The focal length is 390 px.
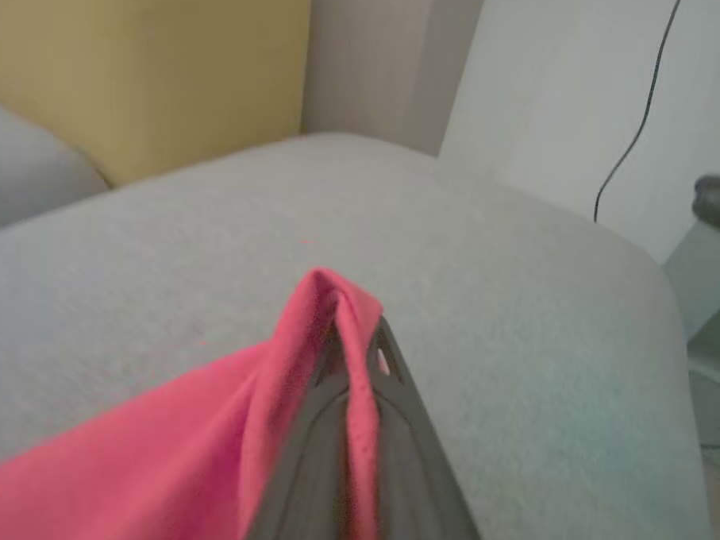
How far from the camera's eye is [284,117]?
0.659m

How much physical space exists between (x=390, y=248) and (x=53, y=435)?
0.242m

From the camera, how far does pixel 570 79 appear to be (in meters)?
0.625

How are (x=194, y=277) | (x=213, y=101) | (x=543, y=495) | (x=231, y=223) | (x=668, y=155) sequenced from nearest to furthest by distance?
(x=543, y=495) < (x=194, y=277) < (x=231, y=223) < (x=213, y=101) < (x=668, y=155)

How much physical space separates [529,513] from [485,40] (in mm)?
717

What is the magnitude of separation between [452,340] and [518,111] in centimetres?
58.0

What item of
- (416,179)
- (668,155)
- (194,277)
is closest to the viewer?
(194,277)

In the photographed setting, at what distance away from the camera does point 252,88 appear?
56.2 centimetres

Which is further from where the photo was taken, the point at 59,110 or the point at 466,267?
the point at 59,110

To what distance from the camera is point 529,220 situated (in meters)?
0.429

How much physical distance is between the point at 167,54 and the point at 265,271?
343mm

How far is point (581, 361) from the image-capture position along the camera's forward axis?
263 mm

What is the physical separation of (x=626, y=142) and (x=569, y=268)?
0.403 metres

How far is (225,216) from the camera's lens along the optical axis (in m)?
0.313

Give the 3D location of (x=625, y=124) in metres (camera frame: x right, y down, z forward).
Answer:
(0.418, -0.229, 0.612)

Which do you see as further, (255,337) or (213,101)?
(213,101)

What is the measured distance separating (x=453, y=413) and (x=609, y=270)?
0.867 feet

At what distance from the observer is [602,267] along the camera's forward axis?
37.3 centimetres

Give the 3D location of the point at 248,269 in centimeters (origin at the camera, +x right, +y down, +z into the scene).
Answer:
(-7.4, 0.0, 25.7)

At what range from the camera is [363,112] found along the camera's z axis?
659 mm

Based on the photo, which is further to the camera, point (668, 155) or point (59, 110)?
point (668, 155)

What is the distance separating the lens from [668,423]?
23.3 centimetres

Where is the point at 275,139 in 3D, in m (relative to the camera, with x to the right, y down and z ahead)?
(-0.139, -0.216, 0.652)
